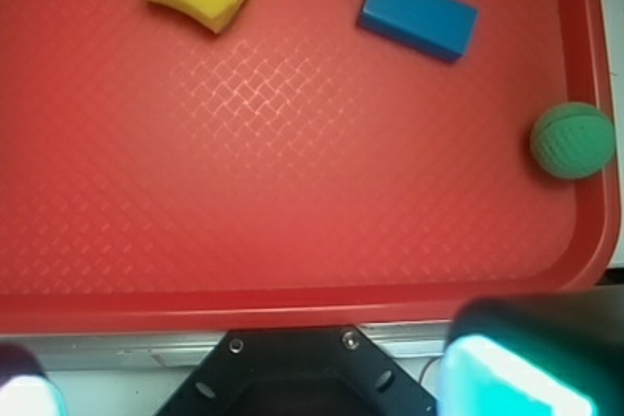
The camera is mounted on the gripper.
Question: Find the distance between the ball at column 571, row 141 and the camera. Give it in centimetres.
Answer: 26.1

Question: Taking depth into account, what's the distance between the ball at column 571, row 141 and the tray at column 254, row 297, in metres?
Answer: 0.184

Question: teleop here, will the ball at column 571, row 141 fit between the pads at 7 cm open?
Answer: Yep.

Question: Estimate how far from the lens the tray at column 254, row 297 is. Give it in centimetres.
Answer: 28.1

